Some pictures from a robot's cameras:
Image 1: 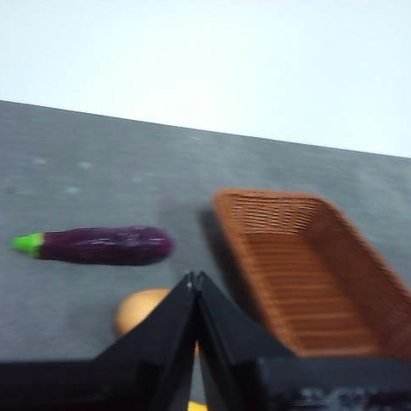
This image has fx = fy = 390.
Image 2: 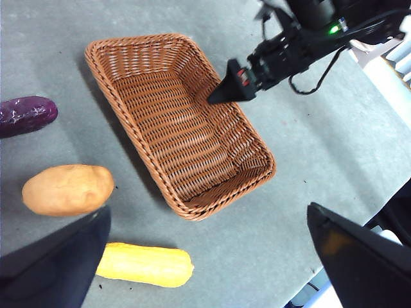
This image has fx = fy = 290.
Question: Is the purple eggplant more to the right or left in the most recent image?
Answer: left

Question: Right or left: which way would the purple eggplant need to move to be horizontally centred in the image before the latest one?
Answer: right

